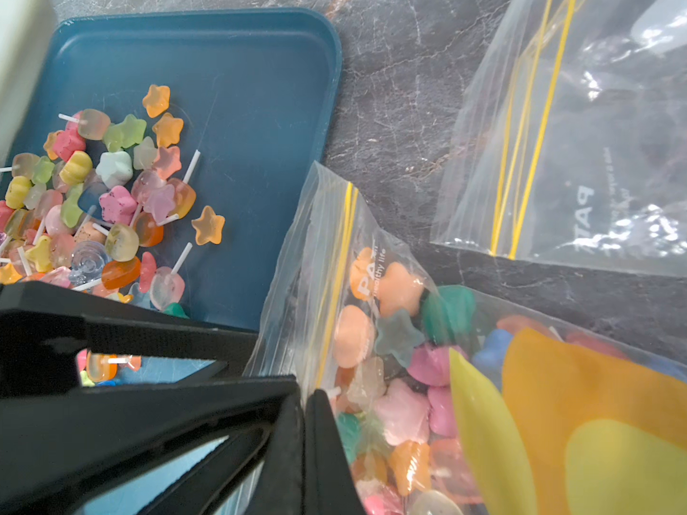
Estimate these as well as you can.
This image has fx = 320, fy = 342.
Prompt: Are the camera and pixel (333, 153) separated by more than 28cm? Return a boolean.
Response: false

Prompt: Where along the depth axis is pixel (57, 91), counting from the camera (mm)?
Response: 231mm

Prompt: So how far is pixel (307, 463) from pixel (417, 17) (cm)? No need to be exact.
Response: 20cm

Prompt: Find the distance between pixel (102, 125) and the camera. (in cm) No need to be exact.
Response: 20cm

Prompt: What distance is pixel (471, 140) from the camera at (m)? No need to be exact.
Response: 0.16m

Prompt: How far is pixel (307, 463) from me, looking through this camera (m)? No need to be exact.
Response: 0.07m

